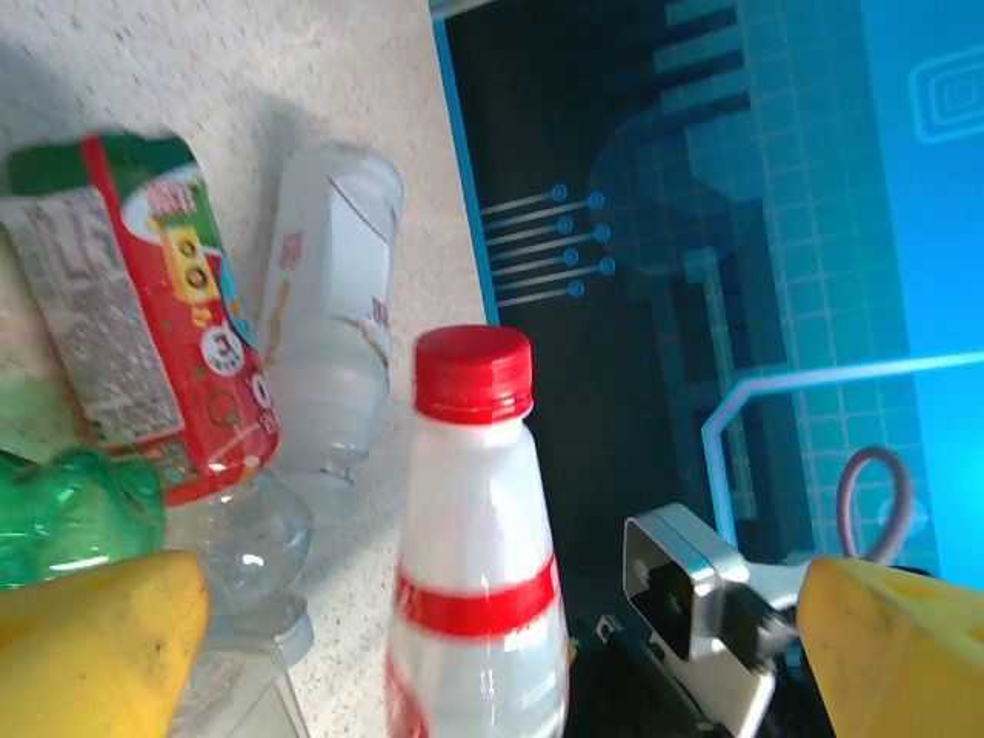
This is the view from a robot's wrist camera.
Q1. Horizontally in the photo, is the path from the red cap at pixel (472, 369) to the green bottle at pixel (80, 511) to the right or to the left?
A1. left

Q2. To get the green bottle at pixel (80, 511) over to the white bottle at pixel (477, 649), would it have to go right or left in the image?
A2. right

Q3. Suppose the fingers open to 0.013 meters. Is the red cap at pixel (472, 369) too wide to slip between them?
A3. yes

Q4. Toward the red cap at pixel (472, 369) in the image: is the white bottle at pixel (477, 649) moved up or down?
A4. up

